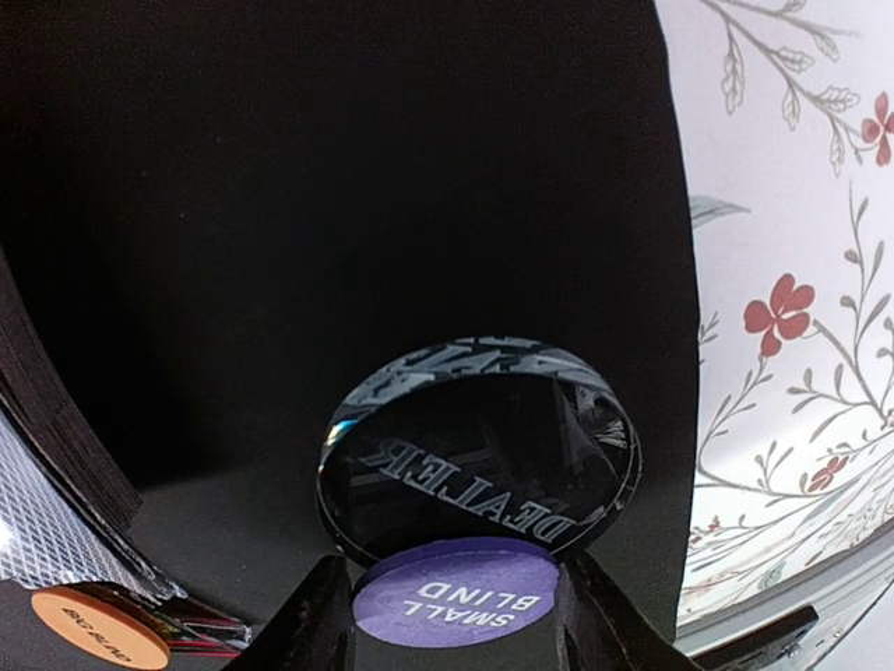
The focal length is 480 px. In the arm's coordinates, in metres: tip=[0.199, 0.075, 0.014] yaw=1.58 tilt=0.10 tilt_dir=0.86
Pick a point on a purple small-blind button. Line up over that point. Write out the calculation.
Purple small-blind button: at (461, 593)
Where the gripper would land: (456, 576)
Offset right in the picture ≈ 0.000 m
Offset up in the picture ≈ 0.004 m
Picture right, in the arm's axes = (cos(yaw), sin(yaw)) = (cos(1.58), sin(1.58)) = (-0.009, 1.000)
Picture up, in the arm's axes = (-sin(yaw), cos(yaw)) = (-1.000, -0.009)
Move = offset right · picture right + offset up · picture up = 0.000 · (-0.009, 1.000) + 0.004 · (-1.000, -0.009) = (-0.004, 0.000) m
New position = tip + move = (0.199, 0.075) + (-0.004, 0.000) = (0.195, 0.075) m
Length of the move = √((-0.004)² + 0.000²) = 0.004 m
Lined up before the move (within 0.02 m)? 0.004 < 0.02, so yes
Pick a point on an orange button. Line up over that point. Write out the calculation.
Orange button: at (88, 622)
Where the gripper would land: (456, 576)
Offset right in the picture ≈ -0.109 m
Offset up in the picture ≈ -0.026 m
Picture right, in the arm's axes = (cos(yaw), sin(yaw)) = (cos(1.58), sin(1.58)) = (-0.009, 1.000)
Picture up, in the arm's axes = (-sin(yaw), cos(yaw)) = (-1.000, -0.009)
Move = offset right · picture right + offset up · picture up = -0.109 · (-0.009, 1.000) + (-0.026) · (-1.000, -0.009) = (0.027, -0.109) m
New position = tip + move = (0.199, 0.075) + (0.027, -0.109) = (0.226, -0.034) m
Length of the move = √(0.027² + (-0.109)²) = 0.112 m
Lined up before the move (within 0.02 m)? 0.112 ≥ 0.02, so no
